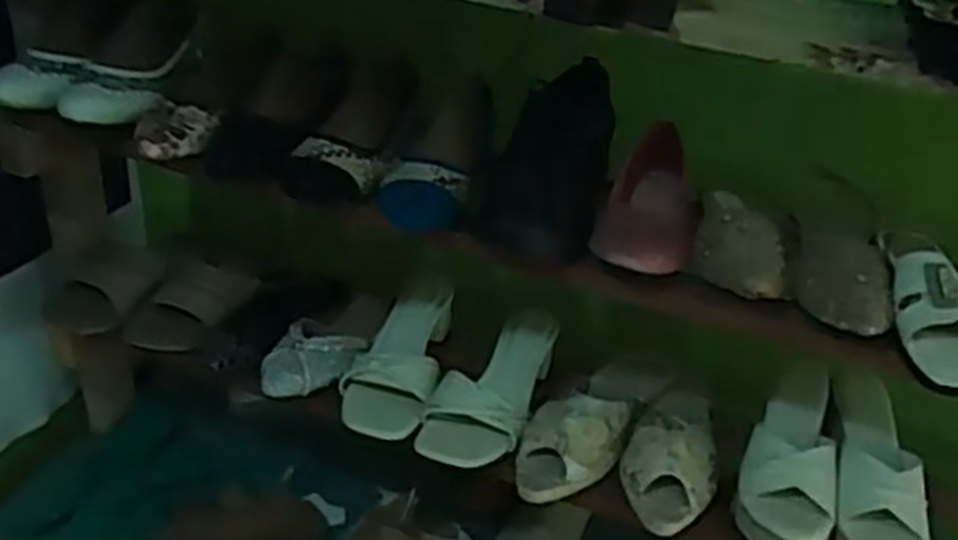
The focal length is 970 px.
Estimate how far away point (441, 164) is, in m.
0.865
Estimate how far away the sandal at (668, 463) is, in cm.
95.8
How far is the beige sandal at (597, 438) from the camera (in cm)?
97.8
